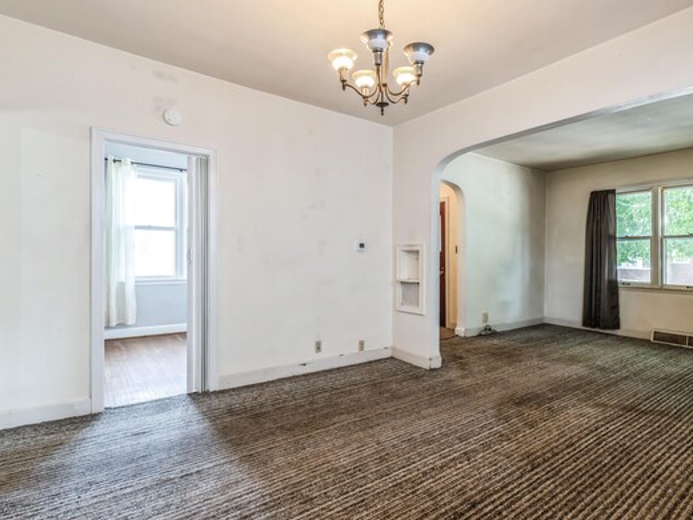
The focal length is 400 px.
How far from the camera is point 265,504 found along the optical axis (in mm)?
1957

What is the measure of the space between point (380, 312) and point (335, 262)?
2.83 feet

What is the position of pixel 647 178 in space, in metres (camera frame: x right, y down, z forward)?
(4.42, -1.20, 5.57)

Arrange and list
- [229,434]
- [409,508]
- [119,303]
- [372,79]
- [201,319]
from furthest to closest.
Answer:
[119,303]
[201,319]
[229,434]
[372,79]
[409,508]

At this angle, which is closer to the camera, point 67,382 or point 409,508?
point 409,508

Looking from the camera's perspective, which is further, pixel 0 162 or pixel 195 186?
pixel 195 186

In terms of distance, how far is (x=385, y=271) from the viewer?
4676mm

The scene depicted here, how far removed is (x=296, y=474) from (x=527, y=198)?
591 centimetres

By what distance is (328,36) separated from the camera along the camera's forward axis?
276 cm

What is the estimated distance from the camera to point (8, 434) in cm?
276

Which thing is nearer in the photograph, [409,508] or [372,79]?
[409,508]

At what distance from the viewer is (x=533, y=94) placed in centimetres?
317

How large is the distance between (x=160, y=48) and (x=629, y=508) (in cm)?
413

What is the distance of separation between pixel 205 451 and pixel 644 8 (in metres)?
3.85

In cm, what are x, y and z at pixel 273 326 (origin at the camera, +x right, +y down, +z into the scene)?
(-70, 64, 389)

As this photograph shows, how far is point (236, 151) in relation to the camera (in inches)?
145

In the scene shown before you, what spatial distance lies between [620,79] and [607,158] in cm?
372

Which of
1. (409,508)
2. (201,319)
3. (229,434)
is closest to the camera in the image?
(409,508)

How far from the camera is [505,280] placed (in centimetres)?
626

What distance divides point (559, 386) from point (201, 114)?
4064 mm

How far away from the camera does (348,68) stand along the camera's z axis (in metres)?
2.15

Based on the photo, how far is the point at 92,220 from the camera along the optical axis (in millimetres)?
3100

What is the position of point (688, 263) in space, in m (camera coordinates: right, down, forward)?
(4.74, 0.05, 5.22)
